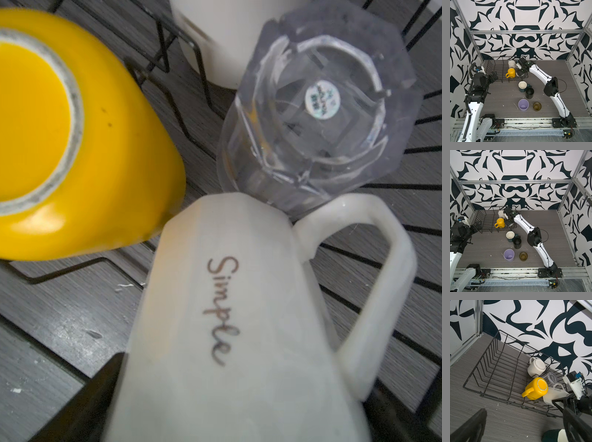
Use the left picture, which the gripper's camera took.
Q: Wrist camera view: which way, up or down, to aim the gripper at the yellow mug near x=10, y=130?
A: up
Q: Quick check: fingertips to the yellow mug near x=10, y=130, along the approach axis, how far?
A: 8 millimetres
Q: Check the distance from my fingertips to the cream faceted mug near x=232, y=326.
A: 41 millimetres
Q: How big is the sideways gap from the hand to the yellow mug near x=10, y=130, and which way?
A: 63 millimetres to the left
